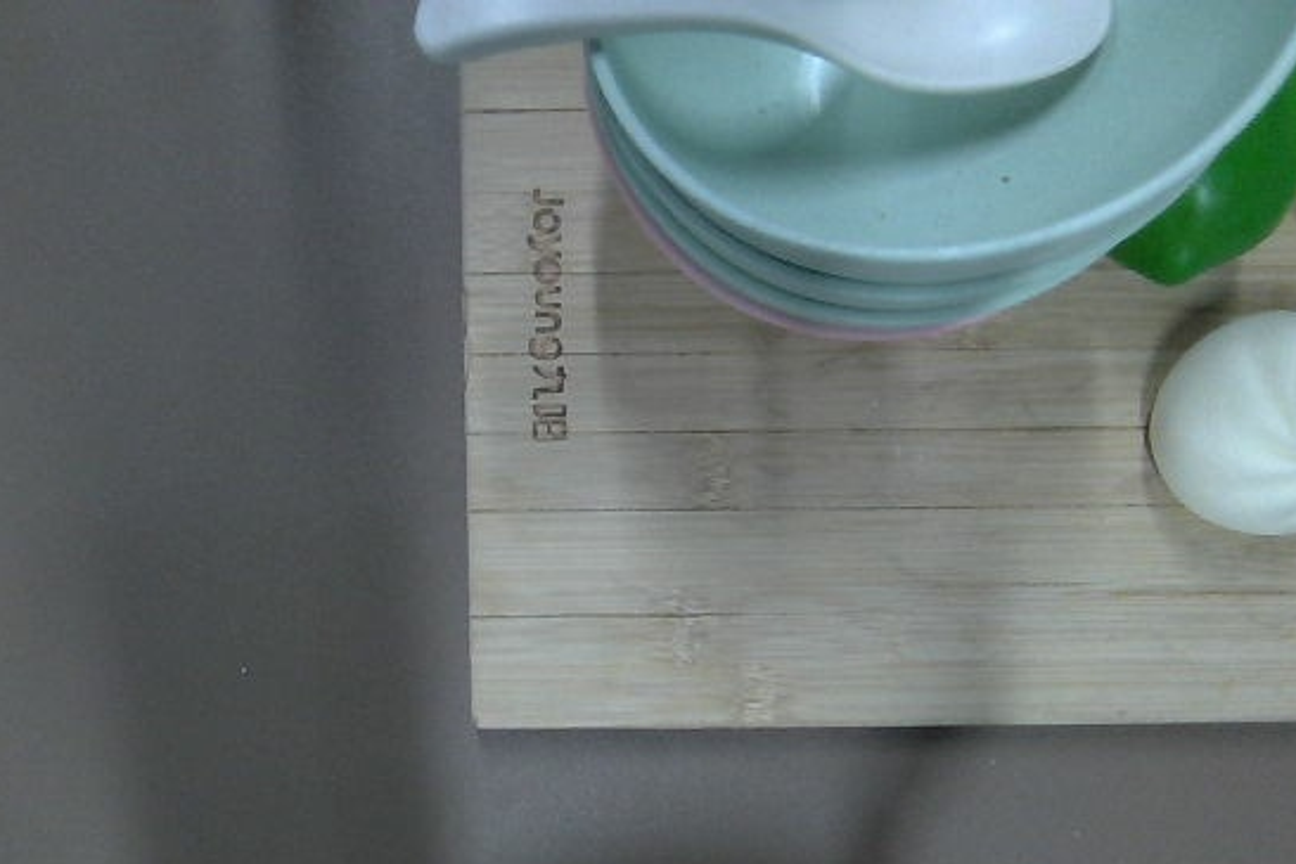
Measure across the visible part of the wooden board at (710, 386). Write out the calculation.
True span ≈ 19.9 cm
Edge pixels: (468, 389), (1157, 382)
Span in the image = √((1157 − 468)² + (389 − 382)²) = 689 px
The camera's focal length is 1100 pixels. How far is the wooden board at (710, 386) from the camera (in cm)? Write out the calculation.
Distance from the camera = focal length × true span ÷ span in the image = 1100 × 19.9 ÷ 689 = 31.8 cm
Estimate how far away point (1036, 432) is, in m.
0.318
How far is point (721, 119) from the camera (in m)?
0.256
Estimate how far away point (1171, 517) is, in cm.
31.9
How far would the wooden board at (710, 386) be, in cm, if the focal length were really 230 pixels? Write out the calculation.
Distance from the camera = focal length × true span ÷ span in the image = 230 × 19.9 ÷ 689 = 6.6 cm
